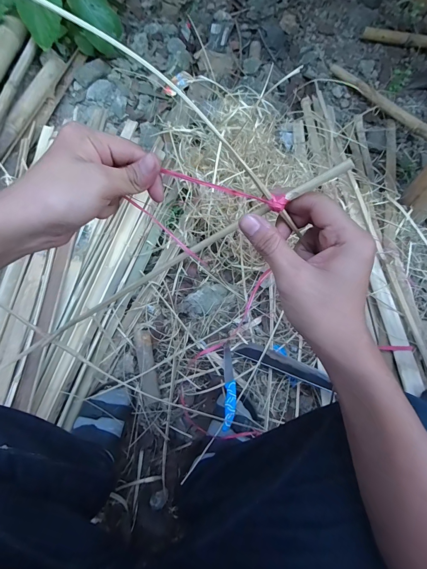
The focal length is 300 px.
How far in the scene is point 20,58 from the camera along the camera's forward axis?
88.8 centimetres

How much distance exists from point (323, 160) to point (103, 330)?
2.360 feet

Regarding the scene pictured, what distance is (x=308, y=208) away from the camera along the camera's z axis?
0.22 m

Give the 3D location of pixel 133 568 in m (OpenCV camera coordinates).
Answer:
(-0.102, 0.363, 0.379)

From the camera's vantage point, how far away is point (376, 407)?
0.21 m

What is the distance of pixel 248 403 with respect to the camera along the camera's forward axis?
63.0 cm

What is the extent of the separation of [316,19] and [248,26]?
26.8 centimetres

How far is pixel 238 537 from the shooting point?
0.34m

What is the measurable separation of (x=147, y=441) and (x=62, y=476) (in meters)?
0.22

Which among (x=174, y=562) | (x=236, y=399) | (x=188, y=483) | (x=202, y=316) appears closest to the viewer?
(x=174, y=562)

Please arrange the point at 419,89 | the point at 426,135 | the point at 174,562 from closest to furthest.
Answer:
the point at 174,562
the point at 426,135
the point at 419,89

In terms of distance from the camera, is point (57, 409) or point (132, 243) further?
point (132, 243)

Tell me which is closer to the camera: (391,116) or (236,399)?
(236,399)

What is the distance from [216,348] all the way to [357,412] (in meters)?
0.47

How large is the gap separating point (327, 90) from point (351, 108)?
113 millimetres

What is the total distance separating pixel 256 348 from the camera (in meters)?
0.68

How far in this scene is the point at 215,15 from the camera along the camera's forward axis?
1121mm

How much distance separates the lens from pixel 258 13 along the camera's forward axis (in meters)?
1.13

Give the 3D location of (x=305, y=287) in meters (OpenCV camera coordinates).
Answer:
(0.062, 0.002, 0.201)

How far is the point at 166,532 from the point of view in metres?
0.57

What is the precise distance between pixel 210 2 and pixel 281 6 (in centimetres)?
27.4

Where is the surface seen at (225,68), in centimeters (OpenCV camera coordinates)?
(4.1, -75.6, 103.5)

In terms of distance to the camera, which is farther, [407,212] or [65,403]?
[407,212]
